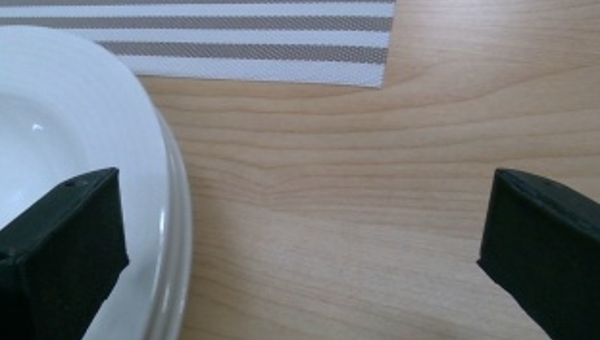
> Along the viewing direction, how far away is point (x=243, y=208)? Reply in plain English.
6.6 inches from the camera.
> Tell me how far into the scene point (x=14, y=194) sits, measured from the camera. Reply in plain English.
It's about 6.1 inches away.
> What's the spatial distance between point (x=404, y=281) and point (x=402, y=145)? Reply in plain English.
About 2.2 inches.
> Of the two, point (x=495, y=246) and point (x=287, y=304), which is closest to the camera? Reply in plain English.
That's point (x=495, y=246).
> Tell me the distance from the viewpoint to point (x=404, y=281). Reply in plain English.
Somewhere near 5.7 inches.
